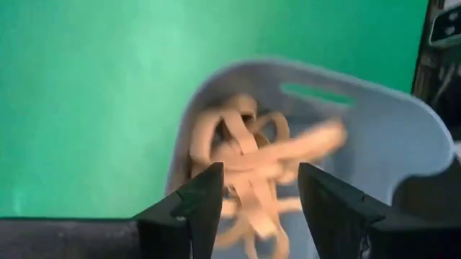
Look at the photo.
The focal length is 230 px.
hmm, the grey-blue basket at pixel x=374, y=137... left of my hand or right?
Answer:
Right for the grey-blue basket at pixel x=374, y=137.
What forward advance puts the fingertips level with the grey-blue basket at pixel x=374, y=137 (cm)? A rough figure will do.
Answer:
About 9cm.
